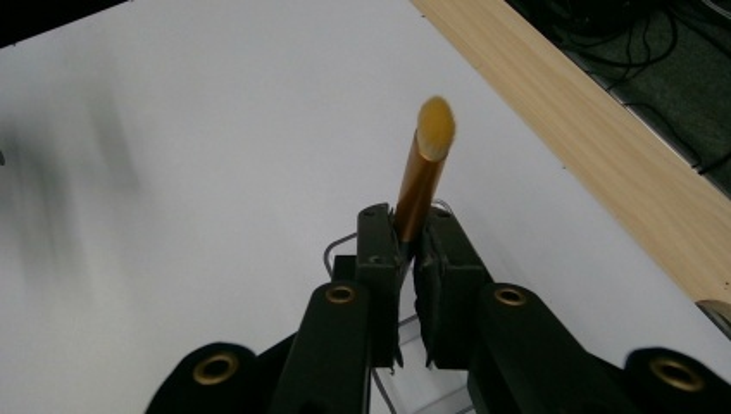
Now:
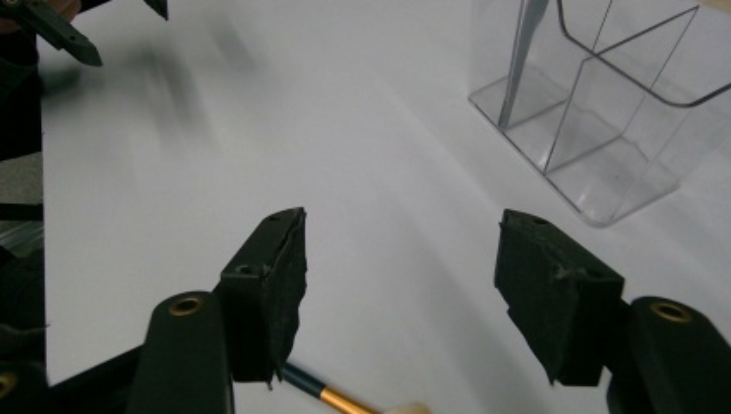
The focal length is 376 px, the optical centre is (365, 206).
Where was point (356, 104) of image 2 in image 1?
[235, 281]
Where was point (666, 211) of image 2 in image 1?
out of view
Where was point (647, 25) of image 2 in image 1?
hidden
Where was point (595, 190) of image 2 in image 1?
out of view
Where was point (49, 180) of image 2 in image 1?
out of view
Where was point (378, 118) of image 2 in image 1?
[254, 307]
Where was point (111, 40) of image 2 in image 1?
out of view
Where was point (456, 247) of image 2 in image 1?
out of view
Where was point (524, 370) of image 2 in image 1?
out of view
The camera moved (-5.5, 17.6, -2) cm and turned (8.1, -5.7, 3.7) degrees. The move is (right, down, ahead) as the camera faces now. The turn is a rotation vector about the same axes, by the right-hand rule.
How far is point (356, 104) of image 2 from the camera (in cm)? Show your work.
Match in image 1: (235, 281)
Lens distortion: small
Corrected for the turn = (235, 281) rotated by (-8.1, 5.7, -3.7) degrees = (278, 343)
Parallax in y = 343 - 104 = 239 px
Pixels from centre = 343 - 206 = 137 px
Depth = (focal length * move down - pixels from centre * move ahead) / parallax = (376 * 17.6 - 137 * (-2)) / 239 = (6617.6 - (-274)) / 239 = 6891.6 / 239 = 28.8 cm
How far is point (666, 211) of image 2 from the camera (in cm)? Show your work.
Match in image 1: out of view, so can't triangulate
Depth by eye ≈ 19.9 cm
